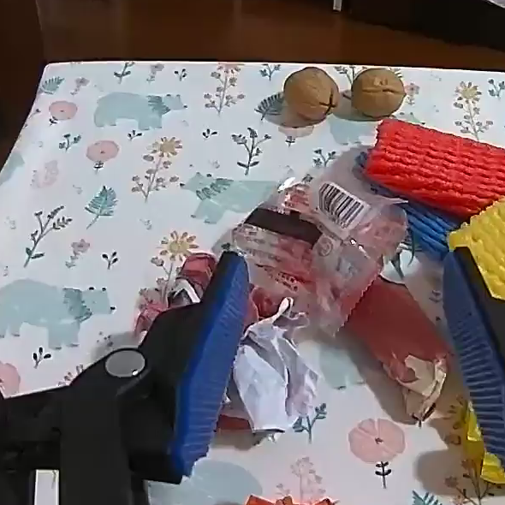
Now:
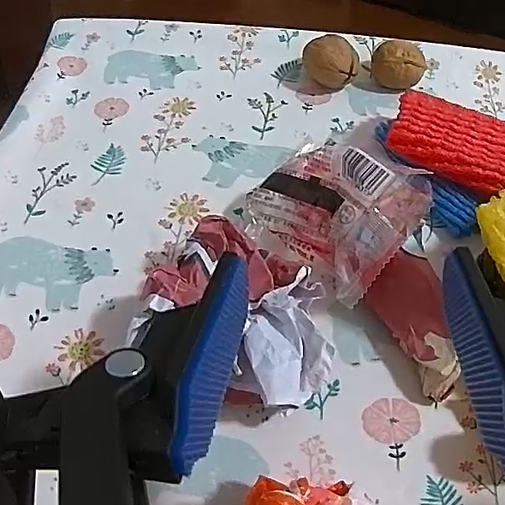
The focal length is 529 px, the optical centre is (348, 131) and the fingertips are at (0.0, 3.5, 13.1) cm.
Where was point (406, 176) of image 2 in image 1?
[381, 207]
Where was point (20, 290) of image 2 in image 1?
[24, 330]
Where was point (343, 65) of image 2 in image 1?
[322, 97]
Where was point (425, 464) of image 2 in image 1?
[411, 480]
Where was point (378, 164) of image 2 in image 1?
[353, 197]
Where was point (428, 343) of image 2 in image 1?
[409, 366]
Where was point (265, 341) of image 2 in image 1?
[252, 370]
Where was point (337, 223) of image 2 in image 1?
[317, 255]
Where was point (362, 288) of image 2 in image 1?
[343, 316]
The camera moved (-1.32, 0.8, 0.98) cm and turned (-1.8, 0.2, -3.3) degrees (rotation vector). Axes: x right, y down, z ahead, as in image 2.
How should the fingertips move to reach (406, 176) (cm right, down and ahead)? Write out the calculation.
Same point in image 1: (381, 207)
Lens distortion: small
With the camera's turn undone = (381, 207) rotated by (1.8, -0.2, 3.3) degrees = (375, 192)
Disparity in x = 375 - 406 = -31 px
Pixels from centre = 375 - 348 = 27 px
Depth = (focal length * move right - pixels from centre * move ahead) / disparity = (529 * (-1.32) - 27 * 0.98) / (-31) = (-698.28 - 26.46) / (-31) = -724.74 / (-31) = 23.4 cm
Right of the camera = (x - centre x) * depth / focal length = (406 - 348) * 23.4 / 529 = 2.6 cm
Down from the camera = (y - centre y) * depth / focal length = (176 - 131) * 23.4 / 529 = 2.0 cm
Offset = (right, down, depth) - fingertips = (2.6, 2.0, 23.4) - (0.0, 3.5, 13.1) = (2.6, -1.5, 10.3) cm
Is that point where the fingertips would close? no
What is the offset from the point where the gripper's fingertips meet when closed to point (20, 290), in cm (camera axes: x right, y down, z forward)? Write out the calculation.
Same point in image 1: (24, 330)
Lens distortion: too large to triangulate
Depth by eye ~ 20.4 cm
Right of the camera ~ -15.3 cm
Down from the camera ~ 7.4 cm
Offset = (right, down, depth) - fingertips = (-15.3, 7.4, 20.4) - (0.0, 3.5, 13.1) = (-15.3, 3.9, 7.3) cm
Is that point where the fingertips would close? no
